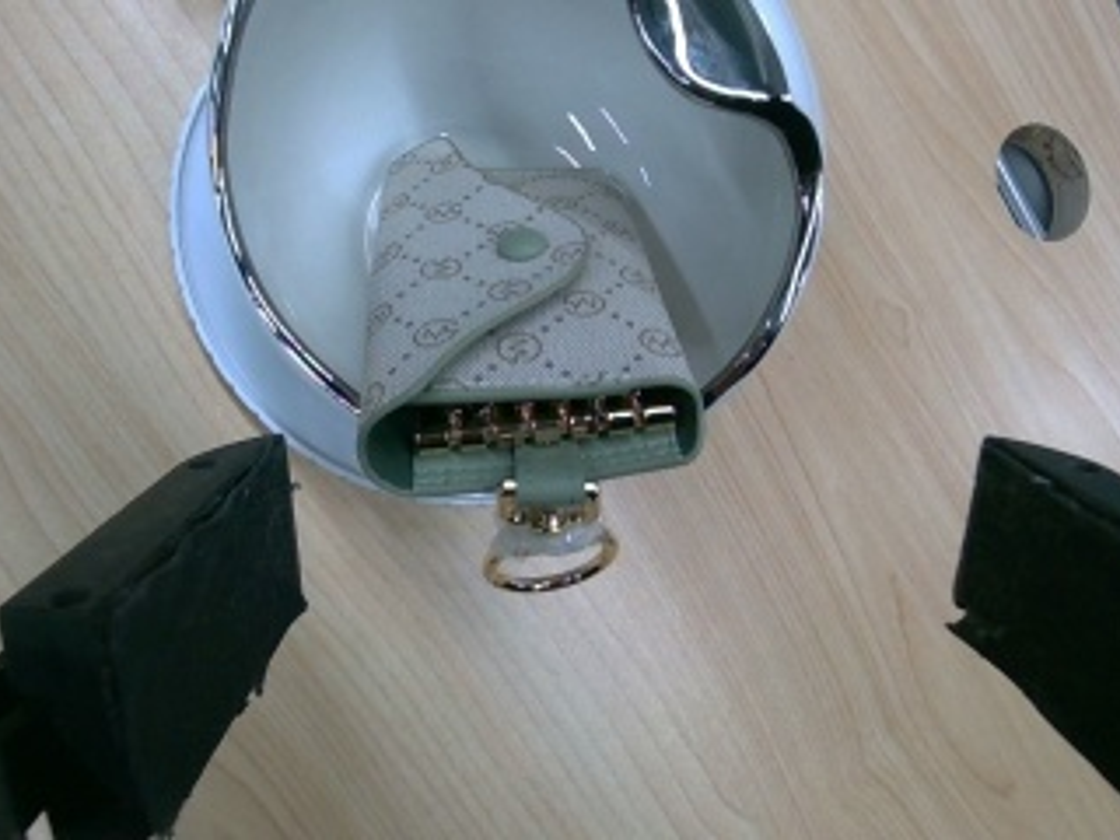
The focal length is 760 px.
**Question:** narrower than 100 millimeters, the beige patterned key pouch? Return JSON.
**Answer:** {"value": true}

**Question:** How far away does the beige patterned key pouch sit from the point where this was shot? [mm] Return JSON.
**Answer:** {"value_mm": 135}

